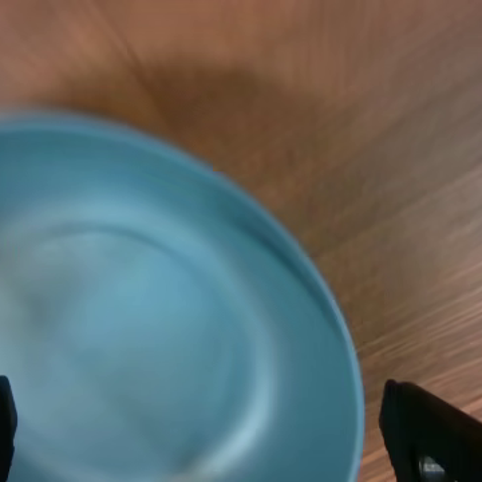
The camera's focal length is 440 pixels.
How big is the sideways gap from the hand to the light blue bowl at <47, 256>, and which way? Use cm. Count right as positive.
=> -6.6
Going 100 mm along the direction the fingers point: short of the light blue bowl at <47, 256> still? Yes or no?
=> no
